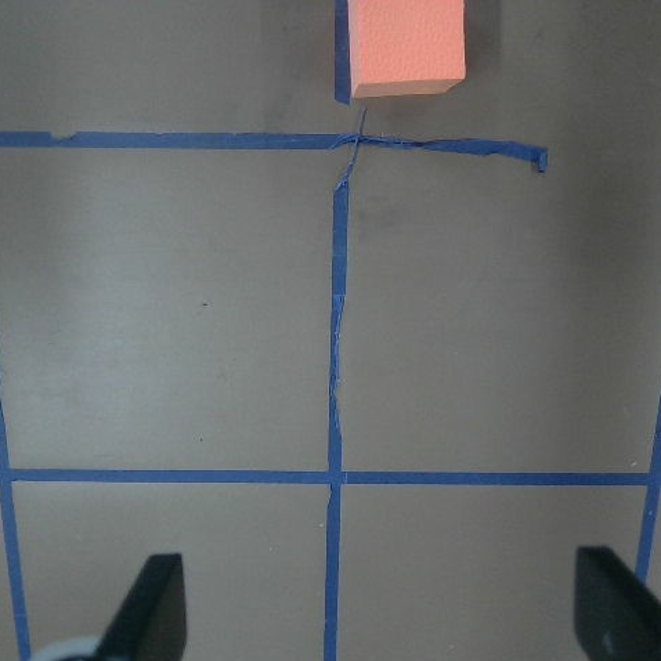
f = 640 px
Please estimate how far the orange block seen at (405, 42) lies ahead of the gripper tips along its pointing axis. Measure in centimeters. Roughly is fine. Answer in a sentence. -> To be level with the orange block seen at (405, 42), the gripper must still advance 21 cm.
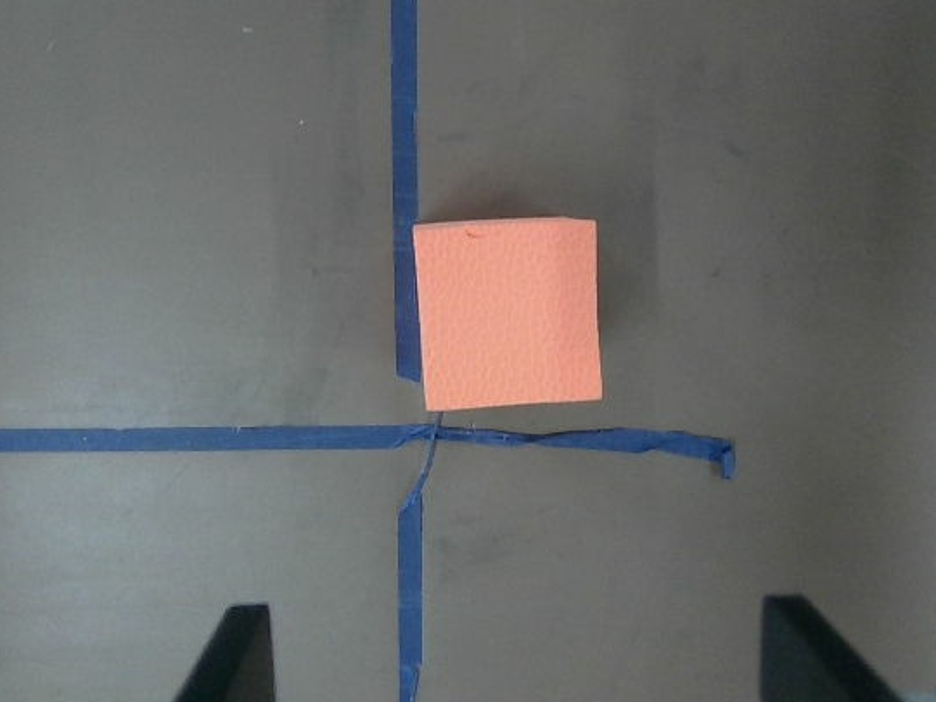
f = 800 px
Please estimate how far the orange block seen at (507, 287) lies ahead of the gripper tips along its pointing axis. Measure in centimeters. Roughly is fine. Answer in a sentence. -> To be level with the orange block seen at (507, 287), the gripper must still advance 11 cm.
